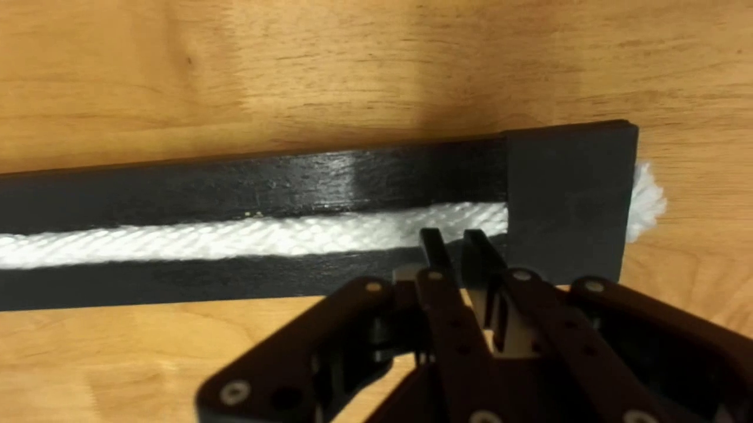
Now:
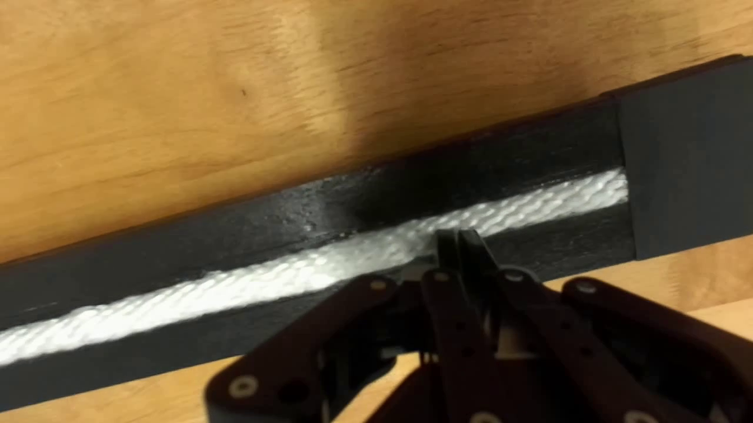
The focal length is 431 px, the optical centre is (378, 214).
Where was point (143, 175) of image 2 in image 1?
[86, 118]
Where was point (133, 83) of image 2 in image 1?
[91, 31]
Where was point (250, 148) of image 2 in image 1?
[187, 114]
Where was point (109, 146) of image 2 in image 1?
[59, 85]
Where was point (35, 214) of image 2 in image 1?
out of view
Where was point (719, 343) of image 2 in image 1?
on the gripper
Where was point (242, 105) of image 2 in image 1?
[186, 72]
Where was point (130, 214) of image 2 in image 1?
[67, 152]
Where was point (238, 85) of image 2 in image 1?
[185, 53]
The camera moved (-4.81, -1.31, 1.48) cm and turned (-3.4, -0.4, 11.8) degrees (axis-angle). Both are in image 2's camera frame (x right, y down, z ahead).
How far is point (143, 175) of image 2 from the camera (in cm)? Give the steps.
In image 1: (86, 118)
Lens distortion: small
With the camera's turn undone = (86, 118) rotated by (3.4, 0.4, -11.8) degrees = (71, 154)
Parallax in x = 71 - 143 = -72 px
Pixels from centre = 71 - 378 = -307 px
Depth = (focal length × move right - pixels from centre × move ahead) / parallax = (431 × (-4.81) - (-307) × 1.48) / (-72) = (-2073.11 - (-454.36)) / (-72) = -1618.75 / (-72) = 22.5 cm
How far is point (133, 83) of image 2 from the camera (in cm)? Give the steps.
In image 1: (91, 31)
Lens distortion: small
With the camera's turn undone = (91, 31) rotated by (3.4, 0.4, -11.8) degrees = (54, 65)
Parallax in x = 54 - 133 = -79 px
Pixels from centre = 54 - 378 = -324 px
Depth = (focal length × move right - pixels from centre × move ahead) / parallax = (431 × (-4.81) - (-324) × 1.48) / (-79) = (-2073.11 - (-479.52)) / (-79) = -1593.59 / (-79) = 20.2 cm
